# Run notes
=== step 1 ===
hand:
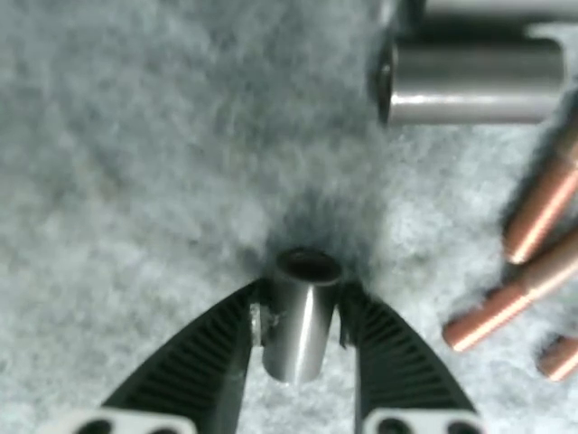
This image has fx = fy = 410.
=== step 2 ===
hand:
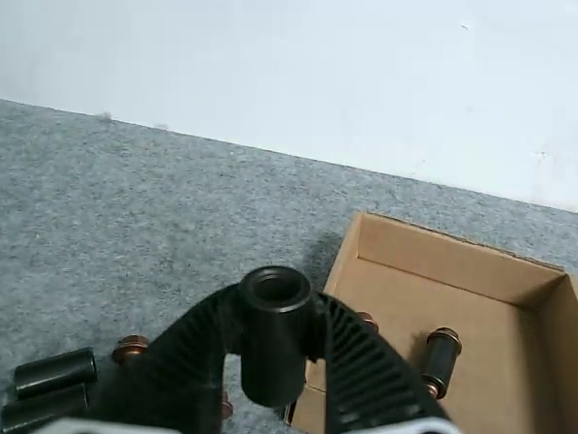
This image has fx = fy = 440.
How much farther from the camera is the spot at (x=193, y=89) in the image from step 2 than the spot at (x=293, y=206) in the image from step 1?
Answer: 34.1 cm
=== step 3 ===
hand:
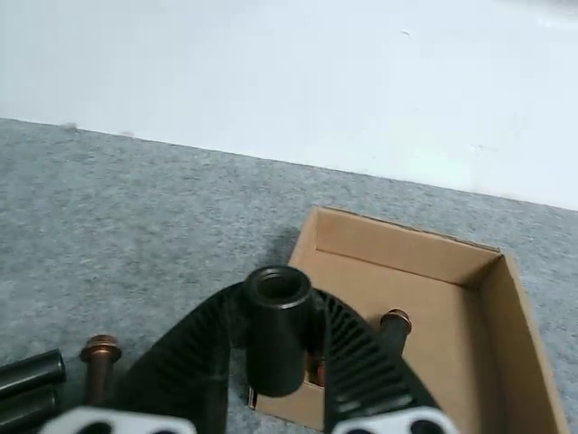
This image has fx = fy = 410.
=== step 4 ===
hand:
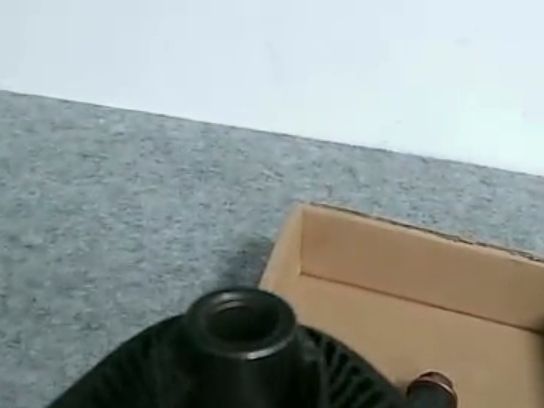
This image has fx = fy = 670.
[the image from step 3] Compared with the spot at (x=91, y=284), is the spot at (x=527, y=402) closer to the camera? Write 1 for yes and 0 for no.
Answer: 1
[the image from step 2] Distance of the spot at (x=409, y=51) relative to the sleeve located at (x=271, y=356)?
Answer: 35.4 cm
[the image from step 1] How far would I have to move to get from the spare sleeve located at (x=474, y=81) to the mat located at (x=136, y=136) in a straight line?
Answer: 7.5 cm
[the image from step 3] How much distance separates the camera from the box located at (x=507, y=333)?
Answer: 26.7 cm
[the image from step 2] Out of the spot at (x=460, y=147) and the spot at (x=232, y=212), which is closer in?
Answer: the spot at (x=232, y=212)
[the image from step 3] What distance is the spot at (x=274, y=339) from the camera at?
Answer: 11.4 cm
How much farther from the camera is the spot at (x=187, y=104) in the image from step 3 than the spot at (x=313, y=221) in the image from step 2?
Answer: 6.3 cm
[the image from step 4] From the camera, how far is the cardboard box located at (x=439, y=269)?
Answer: 32.1 cm
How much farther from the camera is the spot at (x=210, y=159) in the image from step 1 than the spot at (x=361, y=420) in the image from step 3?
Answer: 2.3 cm
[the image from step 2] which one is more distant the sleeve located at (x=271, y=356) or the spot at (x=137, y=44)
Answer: the spot at (x=137, y=44)
